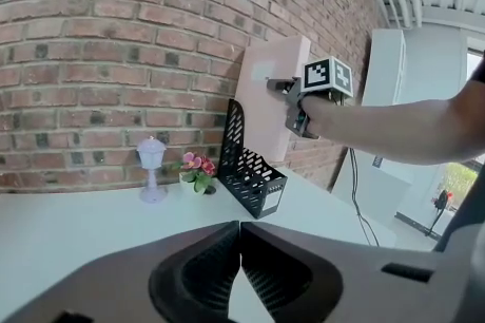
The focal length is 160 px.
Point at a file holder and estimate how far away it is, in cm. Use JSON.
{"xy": [250, 173], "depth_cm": 45.6}
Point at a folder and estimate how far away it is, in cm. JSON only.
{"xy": [271, 106], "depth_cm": 40.1}
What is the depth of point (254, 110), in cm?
45.1
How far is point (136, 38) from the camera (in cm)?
33.3
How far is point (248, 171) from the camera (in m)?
0.464
